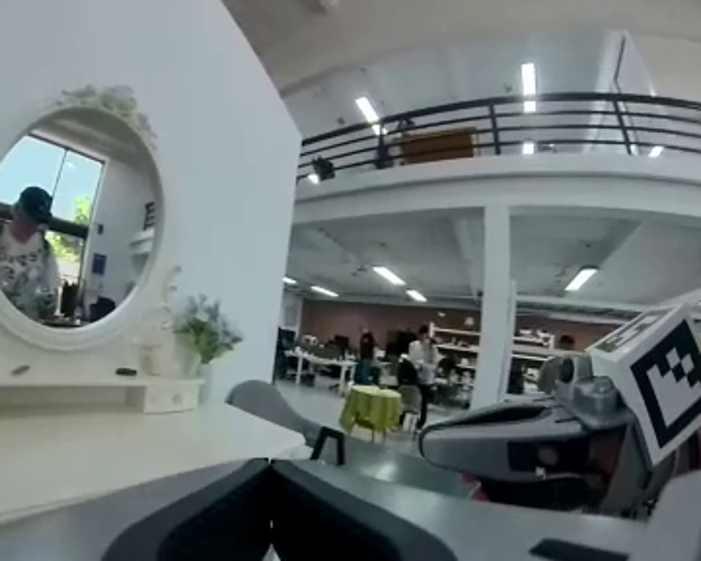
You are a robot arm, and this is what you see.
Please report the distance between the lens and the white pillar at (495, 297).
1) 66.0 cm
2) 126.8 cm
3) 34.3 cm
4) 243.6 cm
4
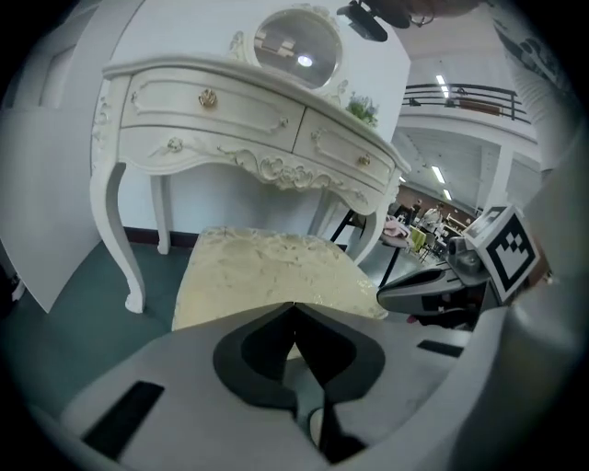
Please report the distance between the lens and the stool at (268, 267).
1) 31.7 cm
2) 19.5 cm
2
